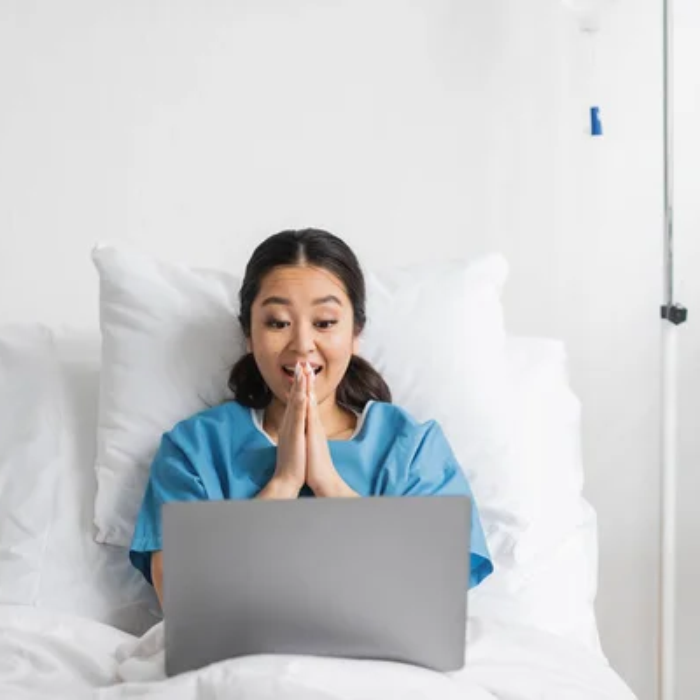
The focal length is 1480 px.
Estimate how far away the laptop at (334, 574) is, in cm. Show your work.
Endpoints: (162, 588), (468, 584)
Real size ≈ 34.4 cm
Size in pixels = √((468 − 162)² + (588 − 584)²) = 306 px
Distance from the camera = focal length × real size ÷ size in pixels = 1480 × 34.4 ÷ 306 = 166.4 cm
